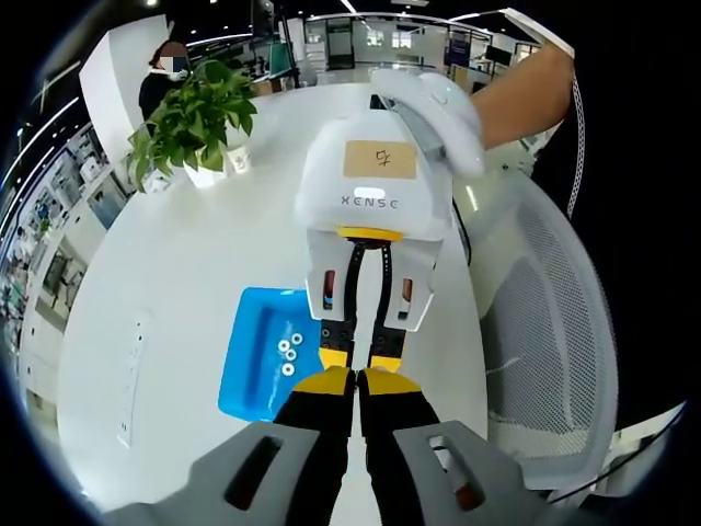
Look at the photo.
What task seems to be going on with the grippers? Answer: Handling small white rings
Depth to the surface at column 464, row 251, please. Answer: 0.379m
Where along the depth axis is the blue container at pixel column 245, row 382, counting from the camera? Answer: 0.250m
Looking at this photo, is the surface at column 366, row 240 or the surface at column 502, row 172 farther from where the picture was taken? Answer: the surface at column 502, row 172
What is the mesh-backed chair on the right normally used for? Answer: It is normally used for sitting on.
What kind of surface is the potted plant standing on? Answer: A white tabletop
